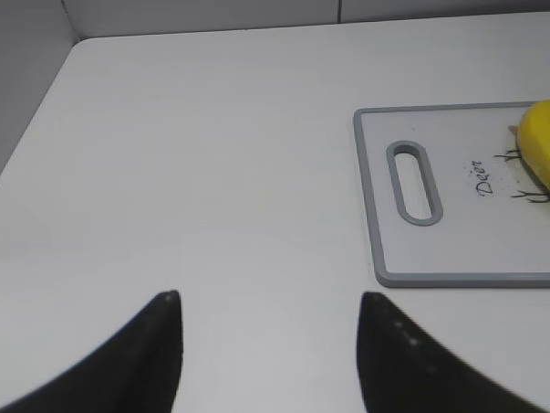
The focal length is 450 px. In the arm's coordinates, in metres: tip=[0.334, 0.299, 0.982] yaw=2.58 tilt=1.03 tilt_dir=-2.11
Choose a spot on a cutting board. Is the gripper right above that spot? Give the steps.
Cutting board: at (475, 230)
Going straight down, the gripper lands: below the picture
Gap right in the picture ≈ 0.177 m
Gap up in the picture ≈ 0.180 m
Picture right, in the arm's axes = (cos(yaw), sin(yaw)) = (cos(2.58), sin(2.58)) = (-0.846, 0.533)
Picture up, in the arm's axes = (-sin(yaw), cos(yaw)) = (-0.533, -0.846)
Move = gap right × picture right + gap up × picture up = 0.177 × (-0.846, 0.533) + 0.180 × (-0.533, -0.846) = (-0.246, -0.058) m
Target = tip + move = (0.334, 0.299) + (-0.246, -0.058) = (0.088, 0.241) m
Distance to move = √((-0.246)² + (-0.058)²) = 0.253 m
Lined up (within 0.02 m)? 0.253 ≥ 0.02, so no
